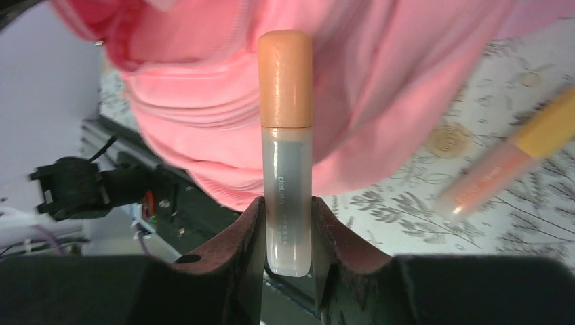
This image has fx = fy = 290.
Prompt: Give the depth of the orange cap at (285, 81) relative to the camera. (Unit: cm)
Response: About 12.3cm.

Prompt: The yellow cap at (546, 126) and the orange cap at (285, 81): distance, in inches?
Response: The distance is about 6.8in.

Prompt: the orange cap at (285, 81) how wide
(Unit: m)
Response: Close to 0.023m.

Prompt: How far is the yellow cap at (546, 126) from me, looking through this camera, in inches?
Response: That's 7.1in.

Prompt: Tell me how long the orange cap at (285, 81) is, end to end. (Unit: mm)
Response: Approximately 40mm.

